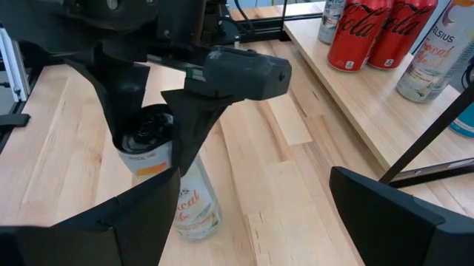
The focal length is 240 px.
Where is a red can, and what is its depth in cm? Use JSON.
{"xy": [366, 13], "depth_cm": 33.7}
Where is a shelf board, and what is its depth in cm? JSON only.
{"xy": [390, 120], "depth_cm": 34.3}
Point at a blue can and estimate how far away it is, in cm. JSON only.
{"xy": [461, 125], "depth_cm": 31.7}
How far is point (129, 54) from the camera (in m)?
0.162
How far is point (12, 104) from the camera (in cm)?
42.5
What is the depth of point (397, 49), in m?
0.384
